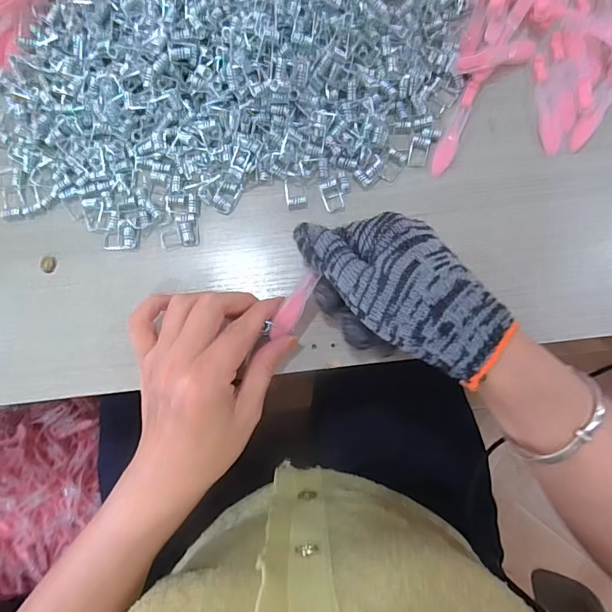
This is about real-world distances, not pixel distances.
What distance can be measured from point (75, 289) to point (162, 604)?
209mm

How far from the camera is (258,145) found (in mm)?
307

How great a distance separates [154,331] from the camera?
0.910 feet

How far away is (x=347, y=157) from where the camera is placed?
312 mm

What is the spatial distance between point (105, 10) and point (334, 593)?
0.41 metres

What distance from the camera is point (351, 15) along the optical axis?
0.977 ft

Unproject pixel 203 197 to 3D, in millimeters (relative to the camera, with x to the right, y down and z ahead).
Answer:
(-74, -79, 311)

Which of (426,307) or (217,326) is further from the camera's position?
(217,326)

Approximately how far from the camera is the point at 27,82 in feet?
1.04

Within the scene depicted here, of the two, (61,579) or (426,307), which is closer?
(426,307)

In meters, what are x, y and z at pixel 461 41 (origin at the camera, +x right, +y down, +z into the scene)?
(0.118, -0.202, 0.329)

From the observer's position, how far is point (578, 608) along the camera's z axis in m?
0.35

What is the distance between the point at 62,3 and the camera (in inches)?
12.77

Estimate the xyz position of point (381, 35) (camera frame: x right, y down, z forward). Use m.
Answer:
(0.054, -0.193, 0.307)

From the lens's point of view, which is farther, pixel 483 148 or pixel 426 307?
pixel 483 148

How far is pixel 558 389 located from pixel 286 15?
0.29 m

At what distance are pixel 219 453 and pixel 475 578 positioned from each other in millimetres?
154

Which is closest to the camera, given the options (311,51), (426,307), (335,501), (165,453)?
(426,307)

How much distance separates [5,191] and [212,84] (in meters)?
0.17

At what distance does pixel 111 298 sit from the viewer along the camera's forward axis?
1.008ft

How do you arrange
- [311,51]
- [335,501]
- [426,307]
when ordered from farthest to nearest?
[335,501] → [311,51] → [426,307]

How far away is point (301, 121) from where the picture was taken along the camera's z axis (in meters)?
0.30

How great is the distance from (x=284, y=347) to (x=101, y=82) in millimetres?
233
